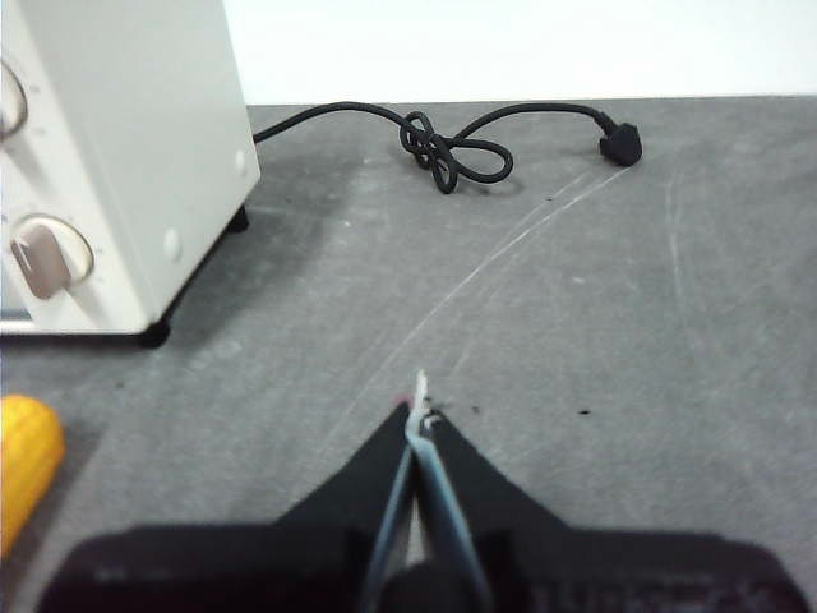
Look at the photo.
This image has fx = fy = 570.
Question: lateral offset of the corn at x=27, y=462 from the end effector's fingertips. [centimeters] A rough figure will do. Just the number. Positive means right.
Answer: -16

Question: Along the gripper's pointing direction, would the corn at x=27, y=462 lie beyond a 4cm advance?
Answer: Yes

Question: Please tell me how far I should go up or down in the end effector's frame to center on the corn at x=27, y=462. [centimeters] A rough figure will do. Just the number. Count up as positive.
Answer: -8

